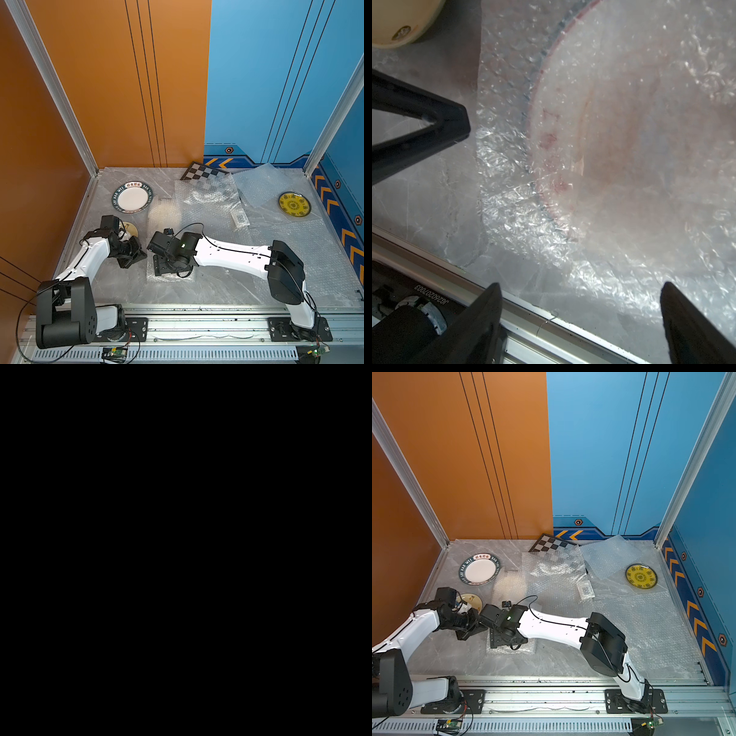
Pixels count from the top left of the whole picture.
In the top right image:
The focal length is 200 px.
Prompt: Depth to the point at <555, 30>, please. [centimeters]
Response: 15.2 cm

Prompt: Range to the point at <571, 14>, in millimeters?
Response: 145 mm

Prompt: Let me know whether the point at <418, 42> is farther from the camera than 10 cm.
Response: yes

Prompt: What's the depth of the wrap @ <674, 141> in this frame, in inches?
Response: 5.3 in

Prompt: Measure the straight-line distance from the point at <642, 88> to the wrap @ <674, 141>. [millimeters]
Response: 42 mm

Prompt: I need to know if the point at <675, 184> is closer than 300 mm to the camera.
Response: yes

